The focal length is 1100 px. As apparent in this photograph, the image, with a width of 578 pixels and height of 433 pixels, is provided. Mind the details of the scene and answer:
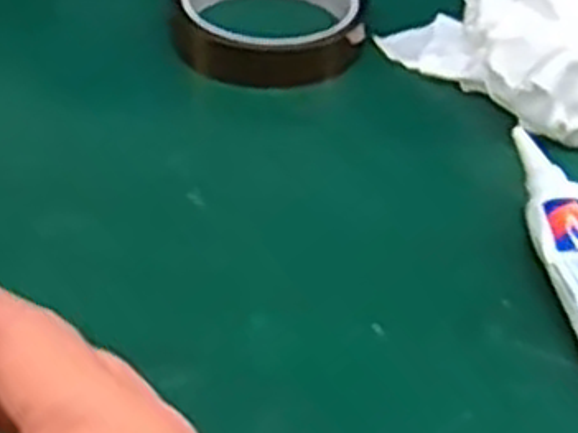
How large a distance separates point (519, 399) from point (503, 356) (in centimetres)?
1.7

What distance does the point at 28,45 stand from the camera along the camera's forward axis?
0.55 meters

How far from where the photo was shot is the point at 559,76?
44.4 cm

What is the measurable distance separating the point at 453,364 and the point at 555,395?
3.4cm

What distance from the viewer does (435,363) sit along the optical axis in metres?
0.36

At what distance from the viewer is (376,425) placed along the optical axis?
1.139ft

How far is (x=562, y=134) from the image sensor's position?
17.91 inches

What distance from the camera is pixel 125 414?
0.20m

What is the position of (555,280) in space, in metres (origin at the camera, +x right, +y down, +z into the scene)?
(0.091, 0.022, 0.380)

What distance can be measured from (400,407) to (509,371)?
3.9 cm

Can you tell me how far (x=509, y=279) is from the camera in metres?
0.39

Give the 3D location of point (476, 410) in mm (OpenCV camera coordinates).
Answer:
(60, 62, 351)

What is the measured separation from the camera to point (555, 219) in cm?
39.5

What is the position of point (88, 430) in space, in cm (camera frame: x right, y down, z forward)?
(-3.6, 3.8, 19.4)

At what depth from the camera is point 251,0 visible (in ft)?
1.78
